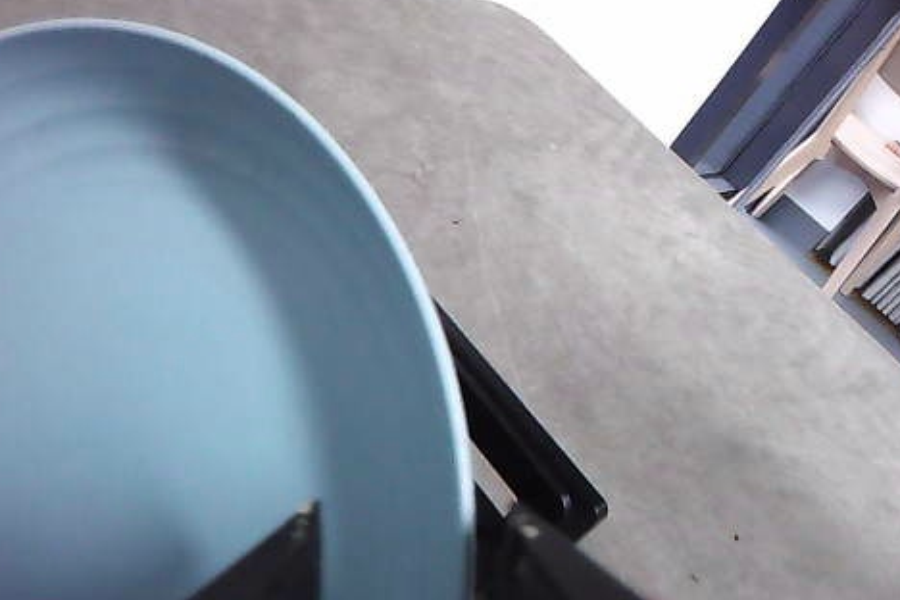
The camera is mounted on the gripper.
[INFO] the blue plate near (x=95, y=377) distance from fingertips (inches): 3.1
